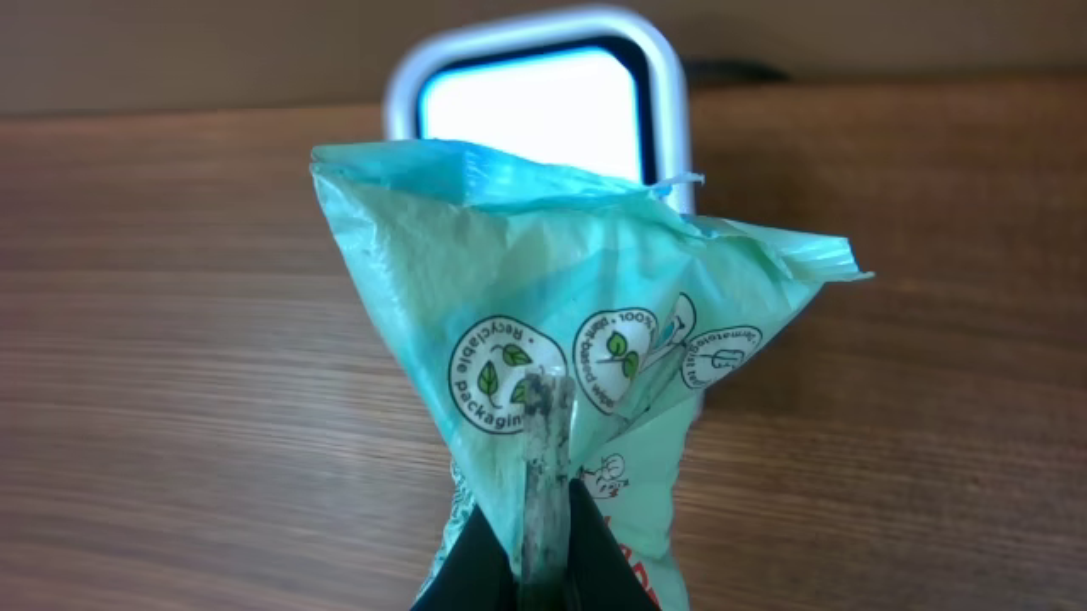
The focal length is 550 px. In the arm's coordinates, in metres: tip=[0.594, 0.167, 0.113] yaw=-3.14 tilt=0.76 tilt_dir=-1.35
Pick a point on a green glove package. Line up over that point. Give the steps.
Green glove package: pixel (530, 265)
Going straight down, the gripper lands at: (536, 506)
Gap right in the image ≈ 0.004 m
Gap up in the image ≈ 0.036 m
Image right, in the arm's axes = (cos(yaw), sin(yaw)) = (cos(-3.14), sin(-3.14)) = (-1.000, -0.002)
Image up, in the arm's axes = (-sin(yaw), cos(yaw)) = (0.002, -1.000)
Move = gap right · image right + gap up · image up = 0.004 · (-1.000, -0.002) + 0.036 · (0.002, -1.000) = (-0.004, -0.036) m
Goal = tip + move = (0.594, 0.167) + (-0.004, -0.036) = (0.590, 0.131) m
Distance to move = √((-0.004)² + (-0.036)²) = 0.036 m
Lined up already (within 0.02 m)? 0.036 ≥ 0.02, so no
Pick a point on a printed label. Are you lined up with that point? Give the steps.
Printed label: pixel (500, 347)
Going straight down, the gripper lands at: (536, 506)
Gap right in the image ≈ 0.000 m
Gap up in the image ≈ 0.023 m
Image right, in the arm's axes = (cos(yaw), sin(yaw)) = (cos(-3.14), sin(-3.14)) = (-1.000, -0.002)
Image up, in the arm's axes = (-sin(yaw), cos(yaw)) = (0.002, -1.000)
Move = gap right · image right + gap up · image up = 0.000 · (-1.000, -0.002) + 0.023 · (0.002, -1.000) = (0.000, -0.023) m
Goal = tip + move = (0.594, 0.167) + (0.000, -0.023) = (0.594, 0.144) m
Distance to move = √(0.000² + (-0.023)²) = 0.023 m
Lined up (within 0.02 m)? 0.023 ≥ 0.02, so no
